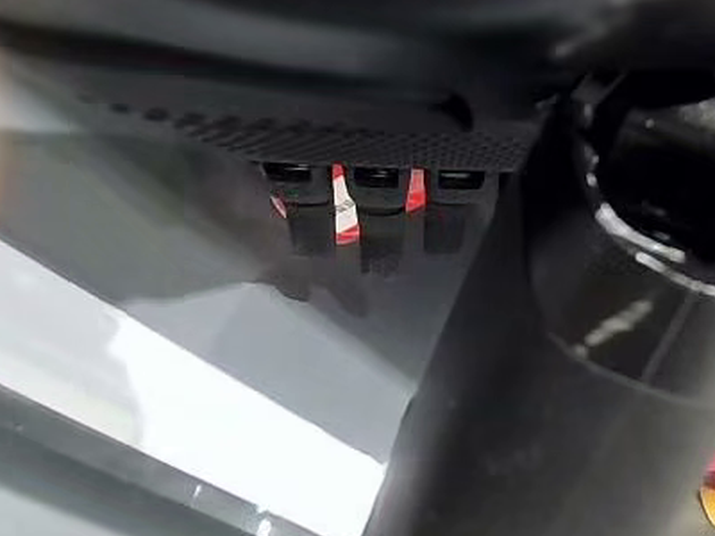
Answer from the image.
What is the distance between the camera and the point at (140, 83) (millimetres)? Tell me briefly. The camera sees the point at (140, 83) at a depth of 61 millimetres.
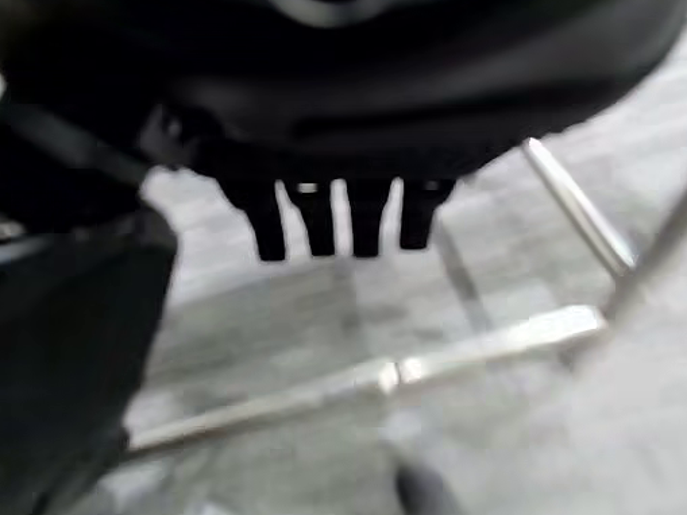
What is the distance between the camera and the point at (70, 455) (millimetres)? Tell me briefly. The camera sees the point at (70, 455) at a depth of 89 millimetres.
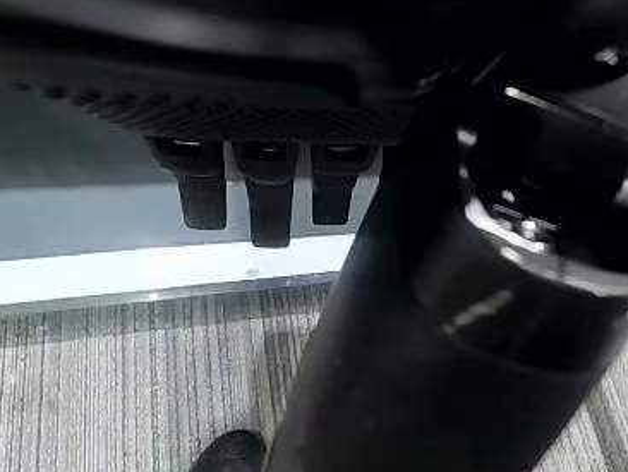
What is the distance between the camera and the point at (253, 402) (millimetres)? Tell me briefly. The camera sees the point at (253, 402) at a depth of 552 millimetres.
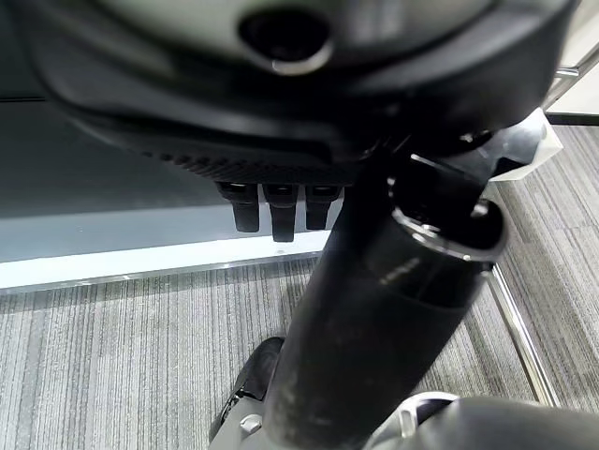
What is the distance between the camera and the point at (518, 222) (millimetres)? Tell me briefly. The camera sees the point at (518, 222) at a depth of 721 millimetres.
